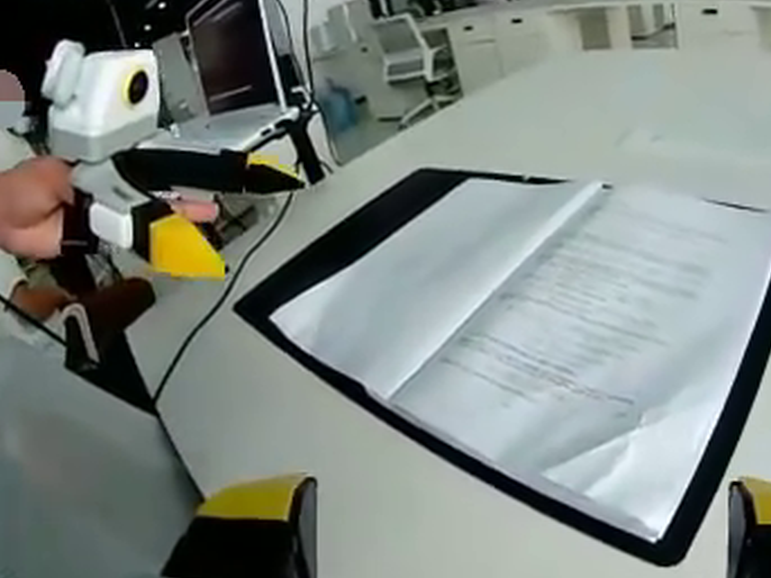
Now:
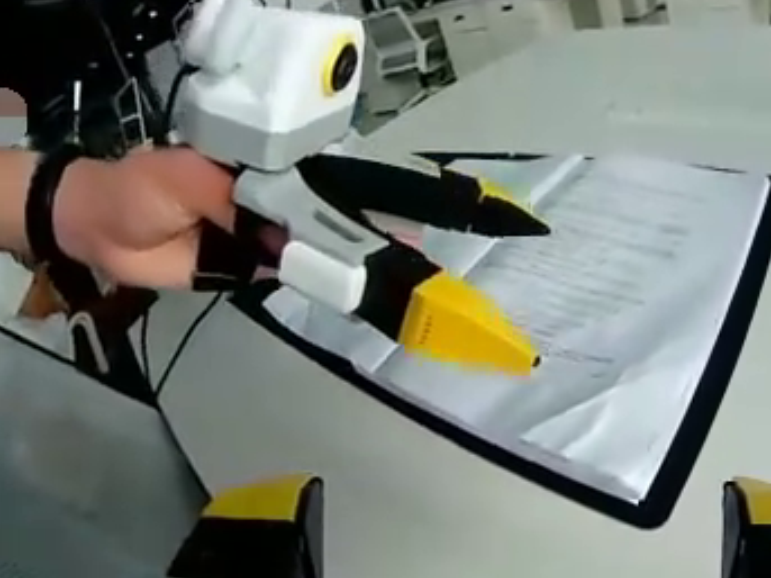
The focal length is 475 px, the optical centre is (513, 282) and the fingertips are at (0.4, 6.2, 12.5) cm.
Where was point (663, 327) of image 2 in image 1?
[683, 368]
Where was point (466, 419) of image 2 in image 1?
[486, 453]
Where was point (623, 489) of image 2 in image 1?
[643, 528]
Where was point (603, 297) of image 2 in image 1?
[623, 335]
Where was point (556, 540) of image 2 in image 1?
[570, 573]
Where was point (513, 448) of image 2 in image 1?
[534, 485]
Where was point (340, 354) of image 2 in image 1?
[352, 375]
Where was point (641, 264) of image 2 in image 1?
[661, 303]
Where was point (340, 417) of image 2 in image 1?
[350, 438]
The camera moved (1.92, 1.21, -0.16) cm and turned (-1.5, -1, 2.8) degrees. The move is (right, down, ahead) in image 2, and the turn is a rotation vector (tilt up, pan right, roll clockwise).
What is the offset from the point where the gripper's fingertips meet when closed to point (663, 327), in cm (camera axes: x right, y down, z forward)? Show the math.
Match in image 1: (683, 368)
Lens distortion: too large to triangulate
Depth ≈ 26.2 cm
Right of the camera ≈ 8.6 cm
Down from the camera ≈ 2.6 cm
Offset = (right, down, depth) - fingertips = (8.6, 2.6, 26.2) - (0.4, 6.2, 12.5) = (8.2, -3.6, 13.7) cm
Between the fingers? no
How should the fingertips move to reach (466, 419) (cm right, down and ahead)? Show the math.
Match in image 1: (486, 453)
Lens distortion: small
With the camera's turn undone = (486, 453) rotated by (1.5, 1, -2.8) degrees = (503, 440)
Shift in x = 503 - 466 = 37 px
Pixels from centre = 503 - 513 = -10 px
Depth = (focal length × move right - pixels from centre × move ahead) / shift = (475 × 1.92 - (-10) × (-0.16)) / 37 = (912 - 1.6) / 37 = 910.4 / 37 = 24.6 cm
Right of the camera ≈ -2.5 cm
Down from the camera ≈ 7.4 cm
Offset = (right, down, depth) - fingertips = (-2.5, 7.4, 24.6) - (0.4, 6.2, 12.5) = (-2.9, 1.2, 12.1) cm
Between the fingers? no
